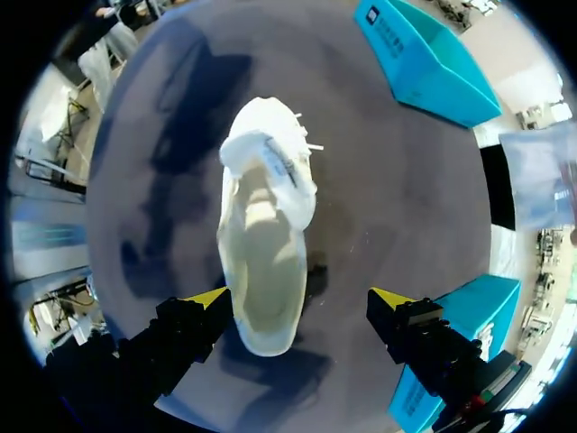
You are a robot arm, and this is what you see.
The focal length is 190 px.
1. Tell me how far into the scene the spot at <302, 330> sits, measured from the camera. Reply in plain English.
About 0.252 m.
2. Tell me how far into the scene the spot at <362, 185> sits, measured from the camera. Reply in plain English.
About 0.271 m.
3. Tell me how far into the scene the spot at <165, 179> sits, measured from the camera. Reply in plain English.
About 0.226 m.
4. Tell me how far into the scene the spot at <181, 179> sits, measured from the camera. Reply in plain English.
About 0.230 m.
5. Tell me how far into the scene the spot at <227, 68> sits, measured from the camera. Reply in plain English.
About 0.241 m.
